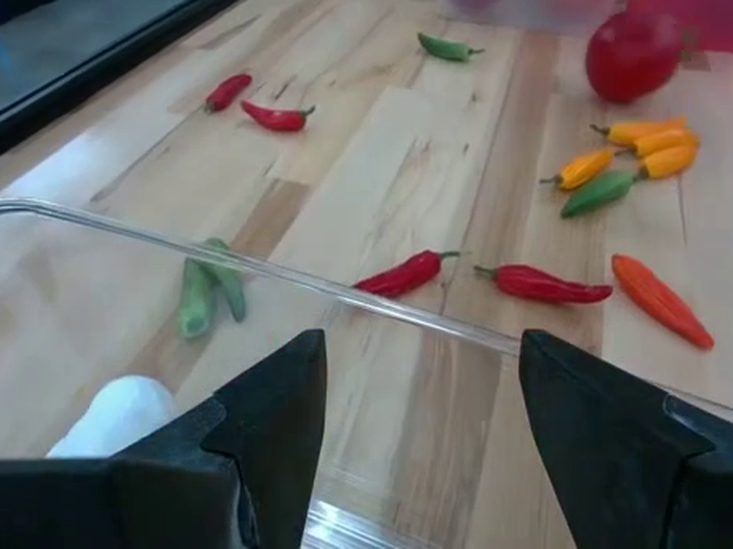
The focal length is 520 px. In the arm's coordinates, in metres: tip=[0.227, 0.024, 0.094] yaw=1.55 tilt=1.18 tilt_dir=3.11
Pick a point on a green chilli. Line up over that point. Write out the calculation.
Green chilli: pixel (607, 188)
Spot straight below the gripper: (400, 543)
Offset right in the image ≈ 0.129 m
Offset up in the image ≈ 0.192 m
Image right, in the arm's axes = (cos(yaw), sin(yaw)) = (cos(1.55), sin(1.55)) = (0.021, 1.000)
Image up, in the arm's axes = (-sin(yaw), cos(yaw)) = (-1.000, 0.021)
Move = offset right × image right + offset up × image up = 0.129 × (0.021, 1.000) + 0.192 × (-1.000, 0.021) = (-0.189, 0.133) m
New position = tip + move = (0.227, 0.024) + (-0.189, 0.133) = (0.038, 0.157) m
Distance to move = √((-0.189)² + 0.133²) = 0.231 m
Lined up to begin with (within 0.02 m)? 0.231 ≥ 0.02, so no
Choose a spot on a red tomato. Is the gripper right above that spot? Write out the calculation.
Red tomato: pixel (636, 45)
Spot straight below the gripper: (400, 543)
Offset right in the image ≈ 0.176 m
Offset up in the image ≈ 0.309 m
Image right, in the arm's axes = (cos(yaw), sin(yaw)) = (cos(1.55), sin(1.55)) = (0.021, 1.000)
Image up, in the arm's axes = (-sin(yaw), cos(yaw)) = (-1.000, 0.021)
Move = offset right × image right + offset up × image up = 0.176 × (0.021, 1.000) + 0.309 × (-1.000, 0.021) = (-0.305, 0.182) m
New position = tip + move = (0.227, 0.024) + (-0.305, 0.182) = (-0.078, 0.206) m
Distance to move = √((-0.305)² + 0.182²) = 0.355 m
Lined up (within 0.02 m)? 0.355 ≥ 0.02, so no
